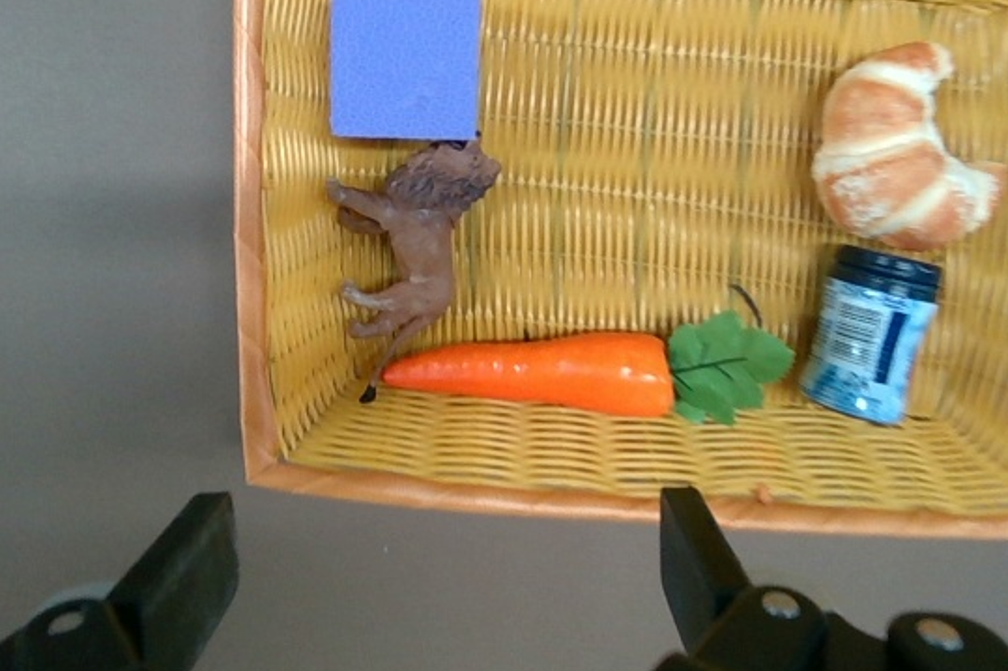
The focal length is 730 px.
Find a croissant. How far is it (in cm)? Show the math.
Pixel: (898, 150)
Opposite edges: (856, 64), (941, 247)
Apparent size = √((941 - 856)² + (247 - 64)²) = 202 px
Physical size ≈ 9.4 cm
Distance = focal length × physical size / apparent size = 730 × 9.4 / 202 = 34.0 cm
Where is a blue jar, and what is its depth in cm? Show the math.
Pixel: (872, 335)
Opposite edges: (848, 414), (891, 255)
Apparent size = √((891 - 848)² + (414 - 255)²) = 165 px
Physical size ≈ 7.7 cm
Distance = focal length × physical size / apparent size = 730 × 7.7 / 165 = 34.1 cm
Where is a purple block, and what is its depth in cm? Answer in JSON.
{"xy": [403, 58], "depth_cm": 29.2}
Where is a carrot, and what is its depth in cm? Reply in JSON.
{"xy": [541, 369], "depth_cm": 35.2}
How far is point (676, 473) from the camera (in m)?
0.344
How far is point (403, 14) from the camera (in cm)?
28.8
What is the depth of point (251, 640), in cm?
39.6
